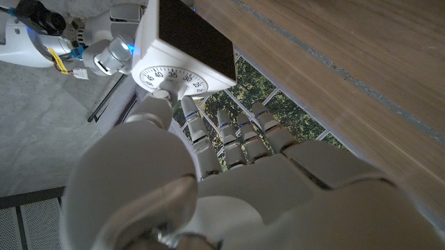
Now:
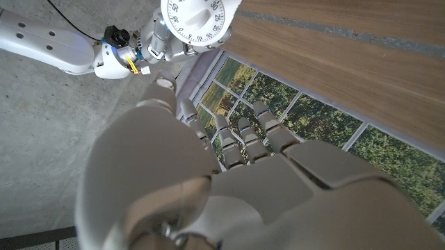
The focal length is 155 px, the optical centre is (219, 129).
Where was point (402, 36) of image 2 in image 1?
[371, 85]
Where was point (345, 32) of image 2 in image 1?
[326, 60]
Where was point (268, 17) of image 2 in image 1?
[254, 12]
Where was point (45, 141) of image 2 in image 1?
out of view
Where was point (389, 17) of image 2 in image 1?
[365, 66]
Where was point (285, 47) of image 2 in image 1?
[268, 46]
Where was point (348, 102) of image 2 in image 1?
[317, 110]
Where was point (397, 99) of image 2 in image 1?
[355, 124]
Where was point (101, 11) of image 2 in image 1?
out of view
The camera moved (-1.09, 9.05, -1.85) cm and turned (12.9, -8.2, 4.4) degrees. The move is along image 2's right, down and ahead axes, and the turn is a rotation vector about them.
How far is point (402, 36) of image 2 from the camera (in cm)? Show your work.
Same point in image 1: (371, 85)
Lens distortion: small, but non-square pixels can throw off triangulation
Estimated depth ≈ 21.4 cm
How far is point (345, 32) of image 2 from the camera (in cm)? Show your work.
Same point in image 1: (326, 60)
Lens distortion: small, but non-square pixels can throw off triangulation
Estimated depth ≈ 26.5 cm
